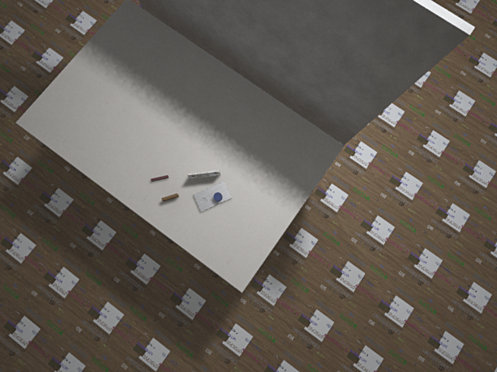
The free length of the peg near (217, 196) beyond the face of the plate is 0.021 meters.
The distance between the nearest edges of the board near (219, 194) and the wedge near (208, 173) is 0.027 meters.
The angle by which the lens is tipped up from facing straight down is 9 deg.
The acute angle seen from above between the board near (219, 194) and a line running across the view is 25 deg.
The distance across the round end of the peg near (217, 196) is 0.031 meters.
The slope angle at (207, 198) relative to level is 5 deg.
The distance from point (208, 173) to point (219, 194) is 0.083 meters.
